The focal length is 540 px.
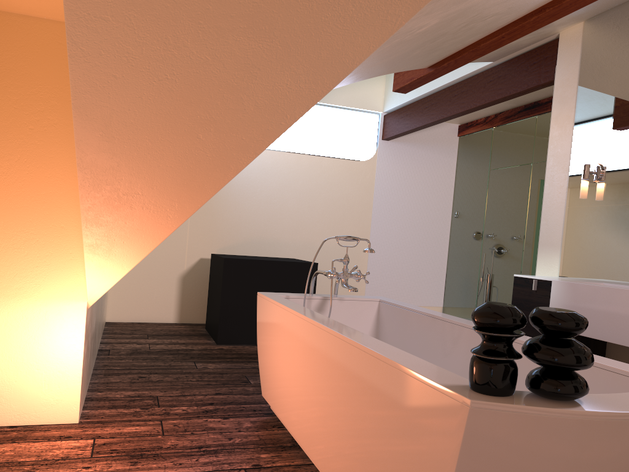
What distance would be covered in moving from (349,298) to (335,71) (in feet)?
6.22

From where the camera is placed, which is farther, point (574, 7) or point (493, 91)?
point (493, 91)

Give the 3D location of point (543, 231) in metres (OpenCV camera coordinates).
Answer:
(1.57, -0.18, 3.74)

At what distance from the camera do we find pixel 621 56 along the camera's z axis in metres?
3.25

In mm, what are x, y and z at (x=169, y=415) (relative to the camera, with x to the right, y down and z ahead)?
(-768, 835, 2889)

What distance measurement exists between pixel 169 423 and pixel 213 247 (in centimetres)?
320

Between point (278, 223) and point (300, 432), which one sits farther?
point (278, 223)

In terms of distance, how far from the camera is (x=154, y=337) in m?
4.89

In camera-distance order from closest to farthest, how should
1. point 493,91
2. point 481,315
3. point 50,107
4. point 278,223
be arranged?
point 481,315 → point 50,107 → point 493,91 → point 278,223

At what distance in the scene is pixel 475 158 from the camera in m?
6.34

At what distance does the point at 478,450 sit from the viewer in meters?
1.21

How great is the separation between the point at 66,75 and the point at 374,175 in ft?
13.9

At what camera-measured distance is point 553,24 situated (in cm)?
327

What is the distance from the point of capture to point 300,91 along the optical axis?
1495 mm

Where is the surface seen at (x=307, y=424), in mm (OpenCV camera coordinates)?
(-29, 691, 2251)

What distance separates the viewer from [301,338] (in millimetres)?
2326

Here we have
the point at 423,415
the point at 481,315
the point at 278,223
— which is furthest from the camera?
the point at 278,223

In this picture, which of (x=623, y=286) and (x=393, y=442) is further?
(x=623, y=286)

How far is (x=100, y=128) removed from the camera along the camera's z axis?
1545 millimetres

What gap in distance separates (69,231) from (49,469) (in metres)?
1.06

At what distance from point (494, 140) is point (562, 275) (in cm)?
289

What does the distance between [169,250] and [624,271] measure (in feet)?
13.7

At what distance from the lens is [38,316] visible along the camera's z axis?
8.44ft
